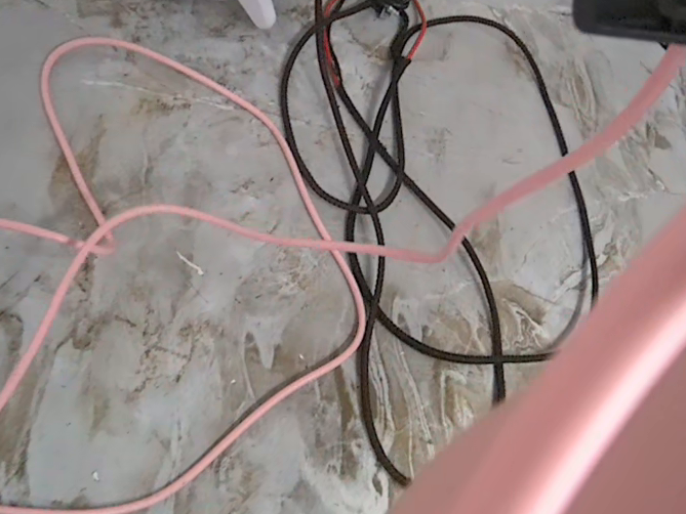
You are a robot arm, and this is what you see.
[INFO] camera-to-spot at column 127, row 363 distance: 14 in
[INFO] depth margin the spot at column 450, row 29 over the spot at column 409, row 287: 4 in
[INFO] range the spot at column 53, row 412 to the spot at column 450, row 29: 15 in
[INFO] the spot at column 409, row 287 → the spot at column 520, row 7 length: 11 in
[INFO] depth reading for the spot at column 339, row 93: 18 in
[INFO] depth reading for the spot at column 36, row 96: 15 in
